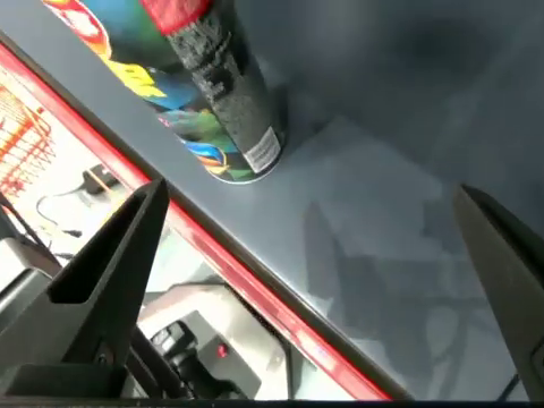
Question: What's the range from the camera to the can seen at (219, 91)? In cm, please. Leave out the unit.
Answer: 16.5

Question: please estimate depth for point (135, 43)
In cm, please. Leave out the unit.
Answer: 12.7

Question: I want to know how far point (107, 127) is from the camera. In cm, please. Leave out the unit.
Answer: 31.0

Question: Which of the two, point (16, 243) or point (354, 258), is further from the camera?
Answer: point (16, 243)

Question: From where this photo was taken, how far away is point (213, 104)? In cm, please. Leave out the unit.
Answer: 17.1

